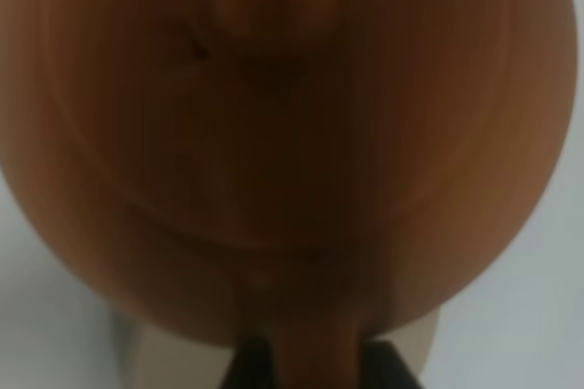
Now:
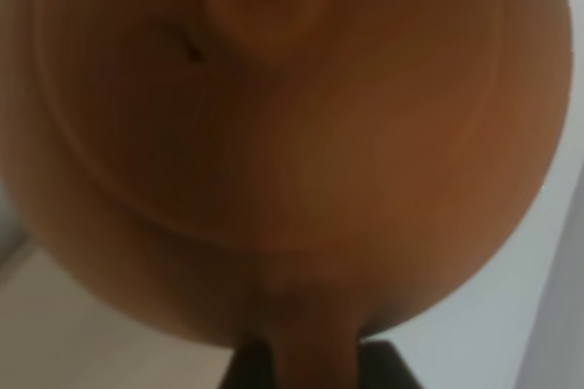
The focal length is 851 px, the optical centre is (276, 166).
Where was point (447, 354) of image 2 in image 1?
out of view
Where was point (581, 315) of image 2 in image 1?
out of view
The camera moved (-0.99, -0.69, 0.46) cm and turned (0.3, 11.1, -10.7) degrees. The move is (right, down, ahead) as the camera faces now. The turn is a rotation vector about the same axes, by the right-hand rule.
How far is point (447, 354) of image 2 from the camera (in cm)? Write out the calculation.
In image 1: out of view, so can't triangulate
Depth ~ 37.6 cm
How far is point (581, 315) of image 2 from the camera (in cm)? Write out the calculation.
In image 1: out of view, so can't triangulate
Depth ~ 45.7 cm
